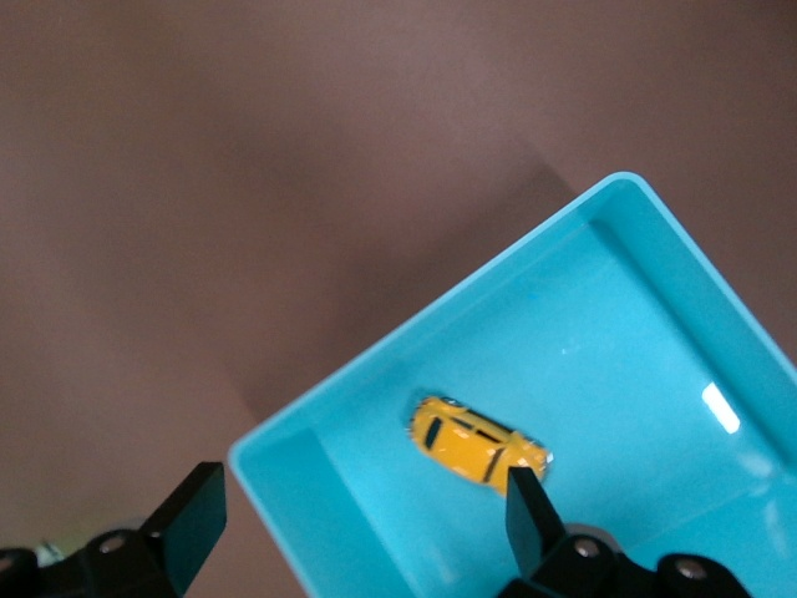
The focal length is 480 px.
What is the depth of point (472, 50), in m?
0.35
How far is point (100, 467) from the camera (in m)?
0.45
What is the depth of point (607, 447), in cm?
32.6
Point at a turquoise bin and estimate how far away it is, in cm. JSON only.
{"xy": [602, 339], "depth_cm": 32.6}
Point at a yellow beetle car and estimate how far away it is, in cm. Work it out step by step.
Pixel: (468, 442)
Edges: (463, 476), (491, 420)
Apparent size = √((491 − 463)² + (476 − 420)²) = 63 px
True size ≈ 4.4 cm
Depth = focal length × true size / apparent size = 480 × 4.4 / 63 = 33.5 cm
